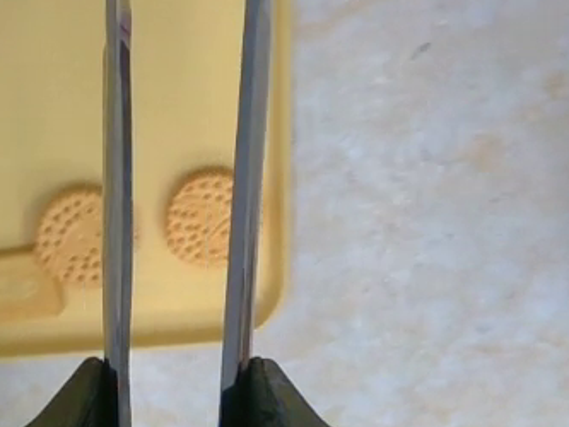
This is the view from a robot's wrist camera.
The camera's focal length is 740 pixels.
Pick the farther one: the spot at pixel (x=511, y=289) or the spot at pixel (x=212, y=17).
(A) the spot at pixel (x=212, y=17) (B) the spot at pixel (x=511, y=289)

B

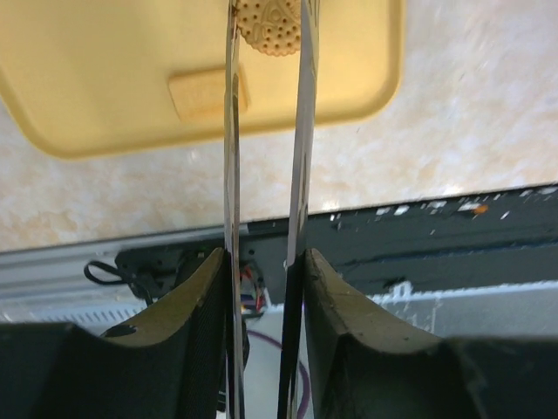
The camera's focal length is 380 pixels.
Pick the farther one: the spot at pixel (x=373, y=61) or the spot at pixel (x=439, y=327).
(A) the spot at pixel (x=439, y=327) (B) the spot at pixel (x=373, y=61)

A

